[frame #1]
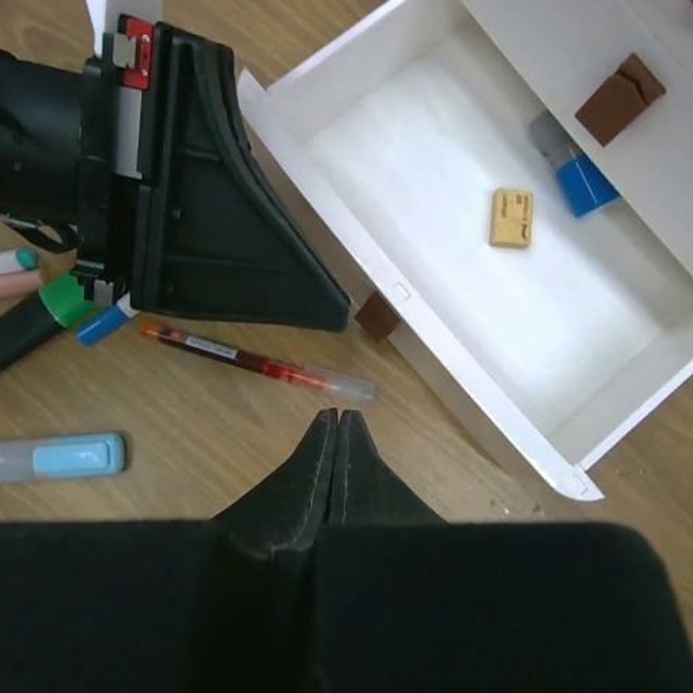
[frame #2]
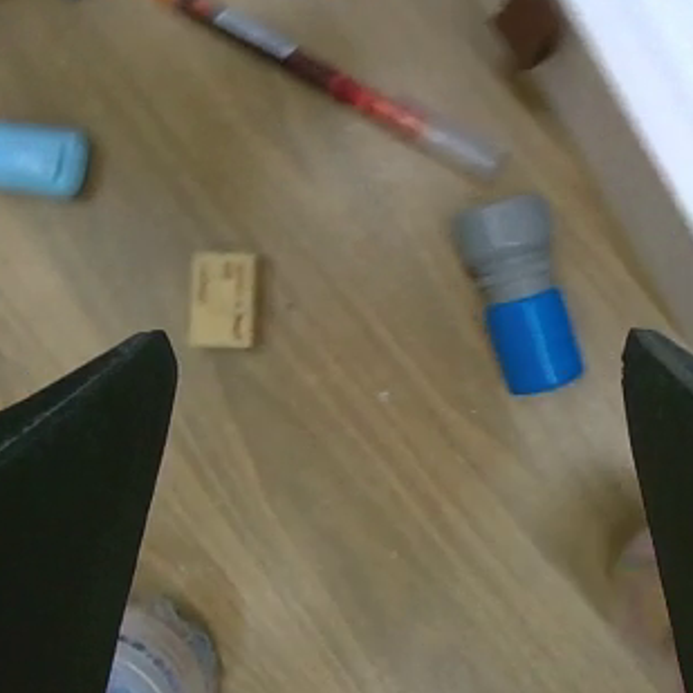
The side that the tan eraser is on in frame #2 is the left.
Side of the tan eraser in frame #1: right.
